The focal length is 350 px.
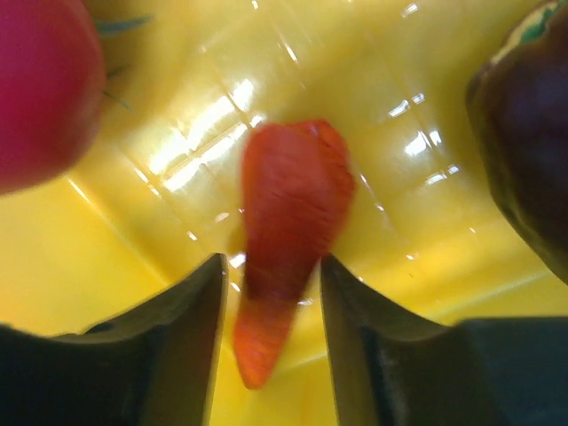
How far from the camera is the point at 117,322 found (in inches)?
3.10

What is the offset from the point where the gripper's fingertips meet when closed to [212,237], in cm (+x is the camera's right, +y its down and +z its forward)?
(-2.7, -1.0, 0.6)

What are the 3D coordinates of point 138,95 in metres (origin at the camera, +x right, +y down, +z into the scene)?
(-0.056, -0.045, 0.130)

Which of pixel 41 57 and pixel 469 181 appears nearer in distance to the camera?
pixel 41 57

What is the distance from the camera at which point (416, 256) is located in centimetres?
14.6

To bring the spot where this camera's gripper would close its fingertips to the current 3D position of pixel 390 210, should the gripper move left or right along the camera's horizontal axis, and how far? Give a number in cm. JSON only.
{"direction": "right", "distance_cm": 4.7}

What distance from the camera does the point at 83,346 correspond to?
4.5 centimetres

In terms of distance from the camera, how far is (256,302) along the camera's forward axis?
14.5 centimetres

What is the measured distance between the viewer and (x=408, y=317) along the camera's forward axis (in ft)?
0.262

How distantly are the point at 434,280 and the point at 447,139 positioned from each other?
2.43 inches

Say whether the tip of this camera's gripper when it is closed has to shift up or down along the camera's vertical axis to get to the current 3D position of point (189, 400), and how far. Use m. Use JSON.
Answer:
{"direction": "down", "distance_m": 0.029}

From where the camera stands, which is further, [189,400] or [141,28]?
[141,28]

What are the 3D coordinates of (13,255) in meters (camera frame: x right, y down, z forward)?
(-0.095, 0.014, 0.120)

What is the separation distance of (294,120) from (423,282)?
8.9 centimetres

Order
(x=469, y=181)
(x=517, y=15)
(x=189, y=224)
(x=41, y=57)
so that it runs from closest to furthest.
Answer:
(x=41, y=57)
(x=517, y=15)
(x=469, y=181)
(x=189, y=224)

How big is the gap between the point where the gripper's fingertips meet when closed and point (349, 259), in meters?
0.033

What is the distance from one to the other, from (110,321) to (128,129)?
85 mm

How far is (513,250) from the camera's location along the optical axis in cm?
13.9

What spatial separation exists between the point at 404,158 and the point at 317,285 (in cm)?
6.8

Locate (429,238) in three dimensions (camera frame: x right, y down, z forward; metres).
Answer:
(0.058, 0.010, 0.141)

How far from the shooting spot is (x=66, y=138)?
94 millimetres

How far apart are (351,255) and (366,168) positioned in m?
0.039

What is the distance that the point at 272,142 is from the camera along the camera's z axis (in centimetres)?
11.8

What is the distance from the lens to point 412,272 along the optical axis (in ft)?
0.492

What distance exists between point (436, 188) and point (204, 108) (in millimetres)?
92

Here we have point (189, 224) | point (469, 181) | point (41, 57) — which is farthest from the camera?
point (189, 224)
